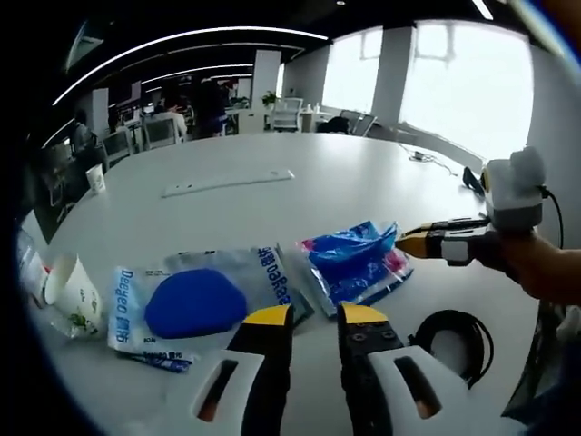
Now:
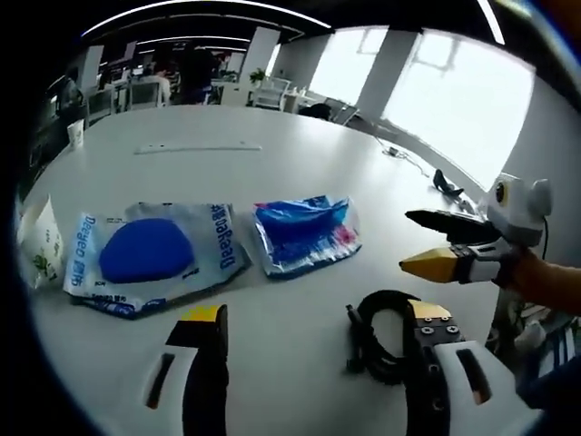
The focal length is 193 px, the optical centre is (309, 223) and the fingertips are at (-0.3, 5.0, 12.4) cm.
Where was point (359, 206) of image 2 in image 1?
[401, 225]
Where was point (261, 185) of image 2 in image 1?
[302, 218]
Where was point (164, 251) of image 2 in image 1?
[215, 303]
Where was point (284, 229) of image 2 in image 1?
[338, 267]
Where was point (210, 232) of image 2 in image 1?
[262, 280]
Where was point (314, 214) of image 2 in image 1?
[365, 247]
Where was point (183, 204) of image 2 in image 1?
[227, 251]
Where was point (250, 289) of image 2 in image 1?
[312, 332]
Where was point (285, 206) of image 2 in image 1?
[334, 241]
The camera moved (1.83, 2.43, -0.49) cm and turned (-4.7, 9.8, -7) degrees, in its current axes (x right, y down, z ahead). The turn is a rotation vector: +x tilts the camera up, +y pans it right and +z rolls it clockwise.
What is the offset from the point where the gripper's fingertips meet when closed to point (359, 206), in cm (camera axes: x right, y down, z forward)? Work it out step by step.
In image 1: (401, 225)
Lens distortion: too large to triangulate
Depth ≈ 34.3 cm
Right of the camera ≈ 9.1 cm
Down from the camera ≈ -3.2 cm
From the fingertips = (right, down, depth) − fingertips = (9.1, -3.2, 34.3) − (-0.3, 5.0, 12.4) = (9.4, -8.2, 21.9) cm
Is that point where the fingertips would close? no
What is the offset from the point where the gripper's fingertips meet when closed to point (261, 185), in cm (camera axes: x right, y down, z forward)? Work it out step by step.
In image 1: (302, 218)
Lens distortion: too large to triangulate
Depth ≈ 29.7 cm
Right of the camera ≈ -7.6 cm
Down from the camera ≈ -6.1 cm
From the fingertips = (right, down, depth) − fingertips = (-7.6, -6.1, 29.7) − (-0.3, 5.0, 12.4) = (-7.3, -11.1, 17.3) cm
Is that point where the fingertips would close? no
